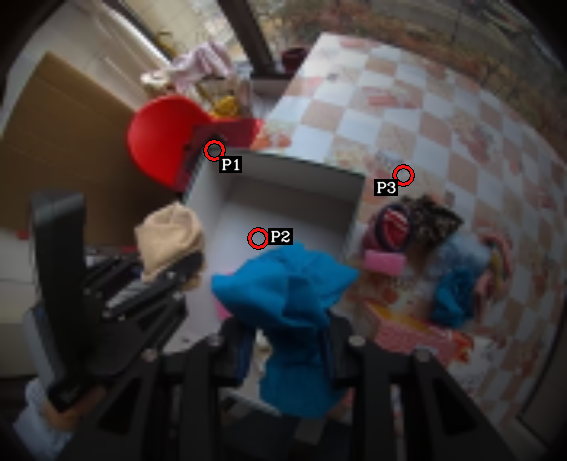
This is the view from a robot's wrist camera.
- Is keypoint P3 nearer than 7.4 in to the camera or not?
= No
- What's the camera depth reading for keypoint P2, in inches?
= 12.8
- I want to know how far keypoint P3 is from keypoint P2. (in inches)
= 9.6
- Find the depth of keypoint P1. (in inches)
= 10.3
